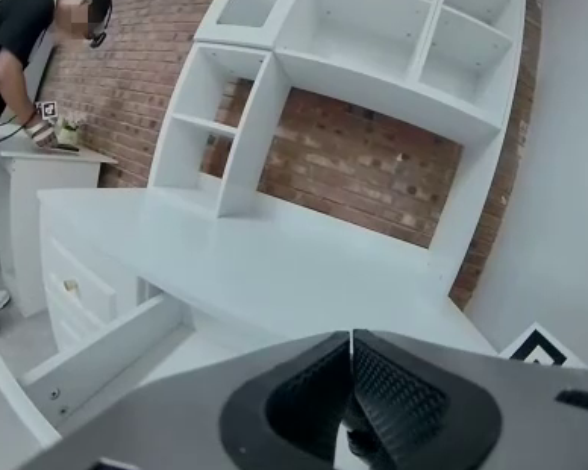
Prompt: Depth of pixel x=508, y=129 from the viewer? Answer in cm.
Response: about 63.3 cm

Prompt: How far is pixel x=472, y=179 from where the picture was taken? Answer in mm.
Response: about 546 mm

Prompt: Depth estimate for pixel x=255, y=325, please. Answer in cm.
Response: about 29.2 cm

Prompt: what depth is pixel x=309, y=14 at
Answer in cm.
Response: about 57.6 cm

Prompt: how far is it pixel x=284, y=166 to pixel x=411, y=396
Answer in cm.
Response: about 90.1 cm

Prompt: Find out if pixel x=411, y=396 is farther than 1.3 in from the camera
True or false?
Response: true

